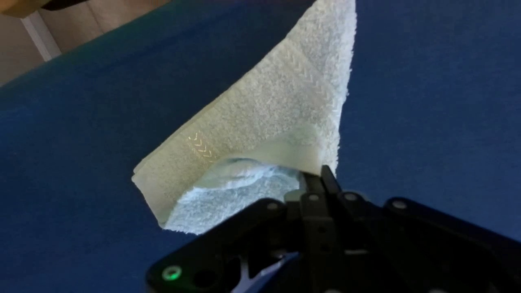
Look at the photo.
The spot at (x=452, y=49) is 0.0 cm above the table.
